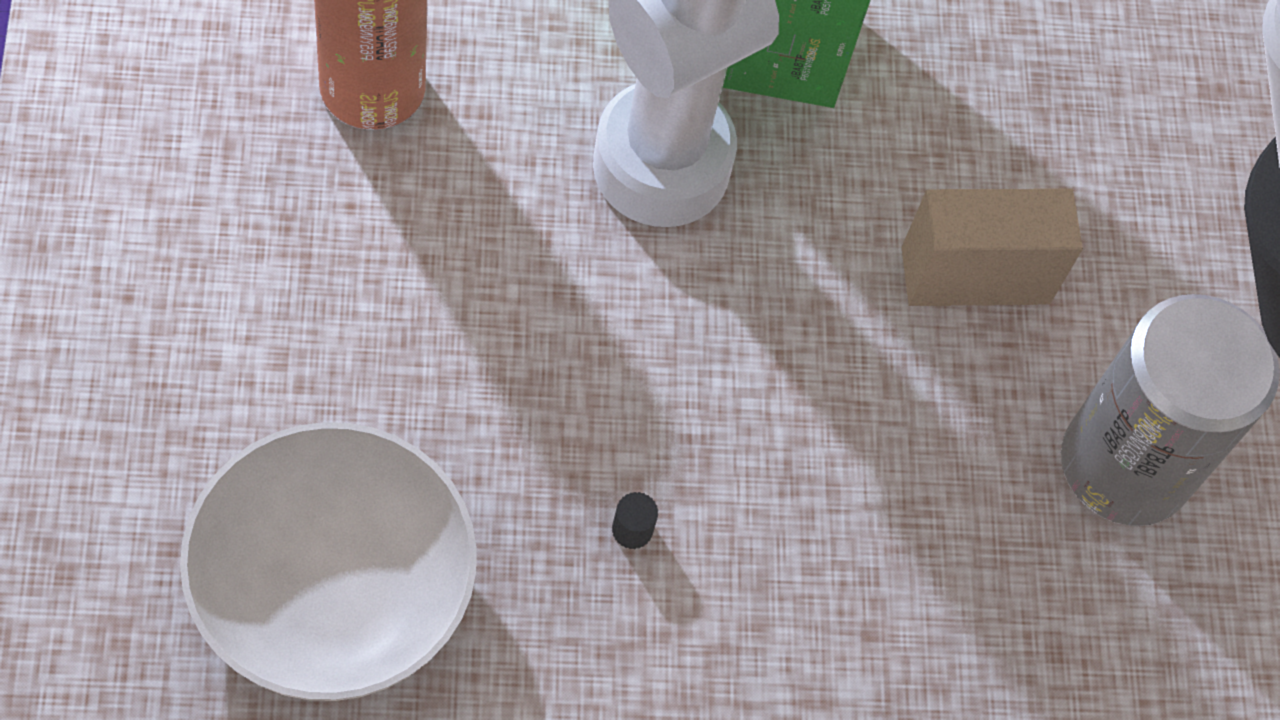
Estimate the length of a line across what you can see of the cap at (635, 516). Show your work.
Real size ≈ 2.6 cm
Edges: (628, 547), (641, 493)
Size in pixels = sqrt((641 - 628)^2 + (547 - 493)^2) = 56 px
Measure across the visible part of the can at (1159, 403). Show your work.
Real size ≈ 6.4 cm
Edges: (1112, 362), (1223, 458)
Size in pixels = sqrt((1223 - 1112)^2 + (458 - 362)^2) = 147 px
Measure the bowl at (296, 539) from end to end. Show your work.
Real size ≈ 12.7 cm
Edges: (209, 481), (447, 640)
Size in pixels = sqrt((447 - 209)^2 + (640 - 481)^2) = 286 px
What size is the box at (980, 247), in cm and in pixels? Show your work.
Real size ≈ 9.1 cm
Edges: (901, 247), (1082, 247)
Size in pixels = 1082 - 901 = 181 px
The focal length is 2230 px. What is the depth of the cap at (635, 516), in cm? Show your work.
Depth = focal length * real size / size in pixels = 2230 * 2.6 / 56 = 103.5 cm
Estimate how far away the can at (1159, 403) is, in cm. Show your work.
Depth = focal length * real size / size in pixels = 2230 * 6.4 / 147 = 97.1 cm
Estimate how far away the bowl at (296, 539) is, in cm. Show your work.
Depth = focal length * real size / size in pixels = 2230 * 12.7 / 286 = 99.0 cm
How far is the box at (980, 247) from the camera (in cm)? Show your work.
Depth = focal length * real size / size in pixels = 2230 * 9.1 / 181 = 112.1 cm
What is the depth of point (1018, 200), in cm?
106.3
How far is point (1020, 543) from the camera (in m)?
1.054
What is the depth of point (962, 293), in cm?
109.2
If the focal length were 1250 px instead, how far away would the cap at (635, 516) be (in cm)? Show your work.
Depth = focal length * real size / size in pixels = 1250 * 2.6 / 56 = 58.0 cm
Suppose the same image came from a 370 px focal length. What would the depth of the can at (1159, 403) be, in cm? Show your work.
Depth = focal length * real size / size in pixels = 370 * 6.4 / 147 = 16.1 cm
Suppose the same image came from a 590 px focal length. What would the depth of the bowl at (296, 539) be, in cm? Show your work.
Depth = focal length * real size / size in pixels = 590 * 12.7 / 286 = 26.2 cm
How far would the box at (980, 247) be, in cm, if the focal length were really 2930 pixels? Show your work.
Depth = focal length * real size / size in pixels = 2930 * 9.1 / 181 = 147.3 cm
